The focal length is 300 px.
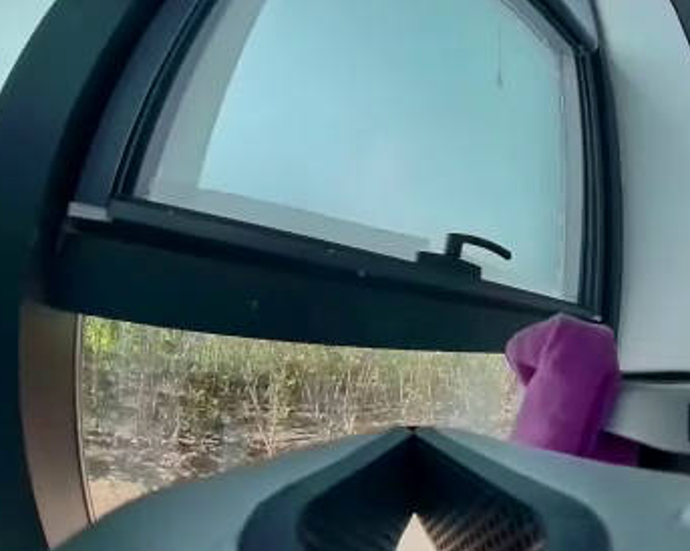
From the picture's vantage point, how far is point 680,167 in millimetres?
398

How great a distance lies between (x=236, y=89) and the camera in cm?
32.7

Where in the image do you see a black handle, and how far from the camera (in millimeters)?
(453, 244), 411 millimeters

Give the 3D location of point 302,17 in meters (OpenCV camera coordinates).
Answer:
(-0.073, -0.354, 0.352)

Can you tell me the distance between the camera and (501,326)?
41.4cm

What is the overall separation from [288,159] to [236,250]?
145mm

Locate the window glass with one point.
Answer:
(367,83)

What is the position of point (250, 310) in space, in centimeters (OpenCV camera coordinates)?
(-8.7, 3.2, 28.1)

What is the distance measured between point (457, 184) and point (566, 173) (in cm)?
37.9

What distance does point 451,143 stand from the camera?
1.452 feet

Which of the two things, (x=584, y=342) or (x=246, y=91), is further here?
(x=246, y=91)

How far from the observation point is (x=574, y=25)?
0.543 m

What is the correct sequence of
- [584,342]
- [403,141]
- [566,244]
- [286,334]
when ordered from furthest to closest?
[566,244] → [403,141] → [286,334] → [584,342]

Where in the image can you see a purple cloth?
(564, 385)

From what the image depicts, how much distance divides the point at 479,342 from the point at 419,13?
22.19 inches

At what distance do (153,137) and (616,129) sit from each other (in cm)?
94.8

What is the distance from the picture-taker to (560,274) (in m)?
0.565

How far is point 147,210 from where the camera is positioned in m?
0.230

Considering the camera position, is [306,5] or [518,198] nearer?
[306,5]

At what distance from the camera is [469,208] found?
45.7 cm
